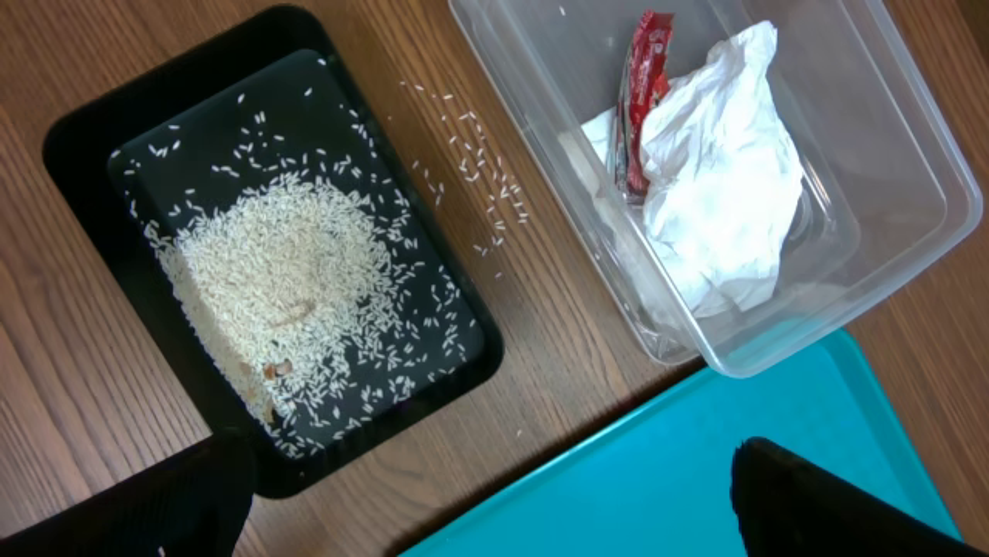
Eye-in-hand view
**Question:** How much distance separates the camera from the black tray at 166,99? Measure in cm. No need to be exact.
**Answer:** ~33 cm.

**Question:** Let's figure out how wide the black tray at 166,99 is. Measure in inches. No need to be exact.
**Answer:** ~8 in.

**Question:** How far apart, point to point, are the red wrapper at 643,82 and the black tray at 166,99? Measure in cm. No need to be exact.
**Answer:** ~32 cm.

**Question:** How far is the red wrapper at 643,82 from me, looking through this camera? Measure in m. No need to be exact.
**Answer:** ~0.34 m.

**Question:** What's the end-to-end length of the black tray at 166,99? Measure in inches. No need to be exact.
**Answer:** ~11 in.

